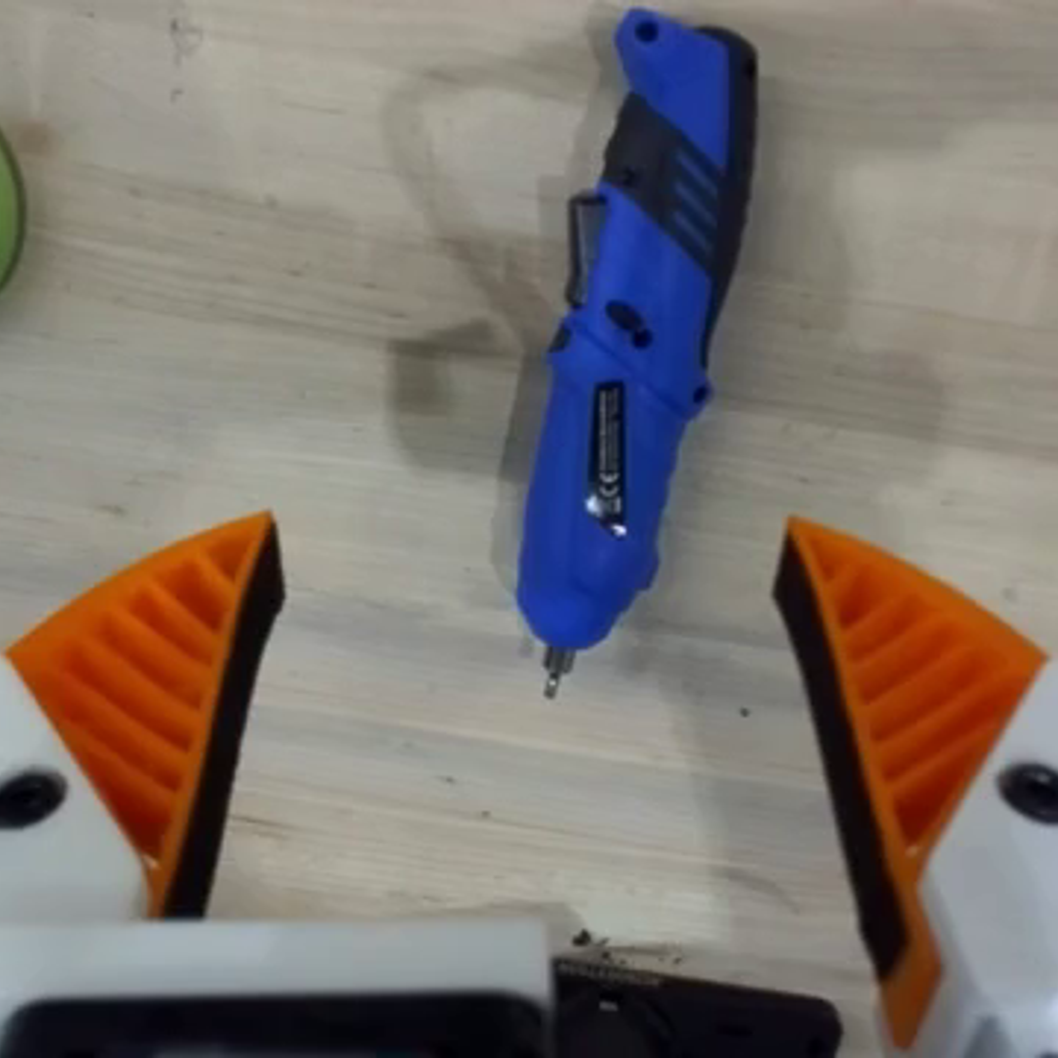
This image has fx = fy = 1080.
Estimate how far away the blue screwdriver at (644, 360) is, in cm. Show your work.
Physical size ≈ 4.9 cm
Edges: (552, 344), (705, 372)
Size in pixels = √((705 − 552)² + (372 − 344)²) = 156 px
Depth = focal length × physical size ÷ size in pixels = 1080 × 4.9 ÷ 156 = 33.9 cm
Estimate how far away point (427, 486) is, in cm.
38.5
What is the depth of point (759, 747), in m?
0.415
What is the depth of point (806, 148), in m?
0.346
